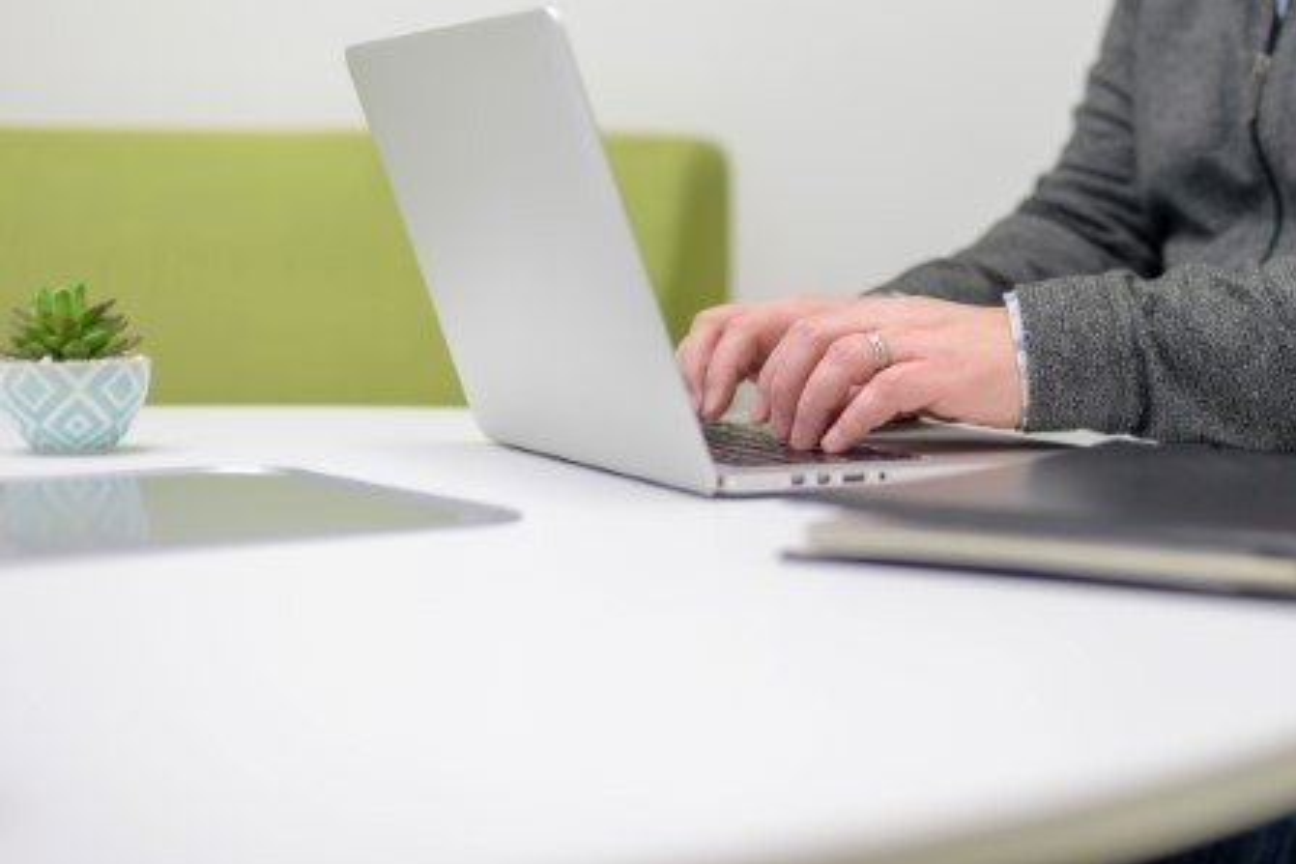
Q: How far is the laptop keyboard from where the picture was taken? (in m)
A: 1.60 m.
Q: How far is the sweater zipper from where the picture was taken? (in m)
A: 1.97 m.
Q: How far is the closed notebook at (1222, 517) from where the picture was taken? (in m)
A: 1.27 m.
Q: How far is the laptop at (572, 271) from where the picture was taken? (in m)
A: 1.54 m.
